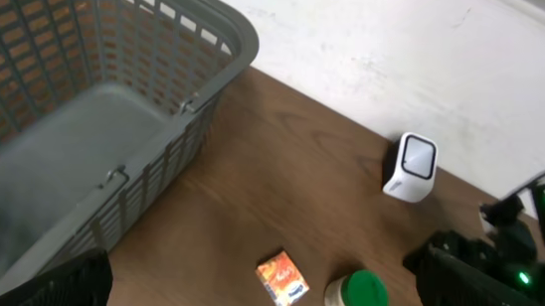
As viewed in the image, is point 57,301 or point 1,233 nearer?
point 57,301

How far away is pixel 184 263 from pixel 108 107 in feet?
1.00

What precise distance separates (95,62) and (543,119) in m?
0.81

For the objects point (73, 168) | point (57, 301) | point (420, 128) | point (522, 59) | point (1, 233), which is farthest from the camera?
point (420, 128)

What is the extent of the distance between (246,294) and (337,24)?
1.675 ft

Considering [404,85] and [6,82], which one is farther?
[404,85]

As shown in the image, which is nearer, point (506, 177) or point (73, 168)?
point (73, 168)

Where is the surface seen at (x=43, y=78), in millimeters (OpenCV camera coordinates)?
(-343, -111, 468)

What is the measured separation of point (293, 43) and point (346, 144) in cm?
24.9

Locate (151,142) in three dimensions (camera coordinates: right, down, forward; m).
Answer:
(-0.107, -0.009, 0.284)

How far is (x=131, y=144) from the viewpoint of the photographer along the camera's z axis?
0.54 metres

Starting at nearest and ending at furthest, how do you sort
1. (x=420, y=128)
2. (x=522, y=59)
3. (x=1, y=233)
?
(x=1, y=233) < (x=522, y=59) < (x=420, y=128)

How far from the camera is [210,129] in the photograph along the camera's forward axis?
0.64 metres

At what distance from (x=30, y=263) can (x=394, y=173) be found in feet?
1.96

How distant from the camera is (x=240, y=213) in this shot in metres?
0.56

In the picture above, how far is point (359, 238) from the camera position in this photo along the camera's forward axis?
612 millimetres

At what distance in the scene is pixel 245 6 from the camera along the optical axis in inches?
26.29

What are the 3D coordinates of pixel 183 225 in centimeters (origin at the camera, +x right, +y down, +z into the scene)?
(-14.5, 11.8, 52.3)

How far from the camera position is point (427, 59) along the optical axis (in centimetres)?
60.8

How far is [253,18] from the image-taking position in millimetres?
680

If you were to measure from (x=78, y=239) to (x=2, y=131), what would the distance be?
1.002ft

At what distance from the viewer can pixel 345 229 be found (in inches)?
24.13

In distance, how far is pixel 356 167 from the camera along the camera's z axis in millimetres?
702
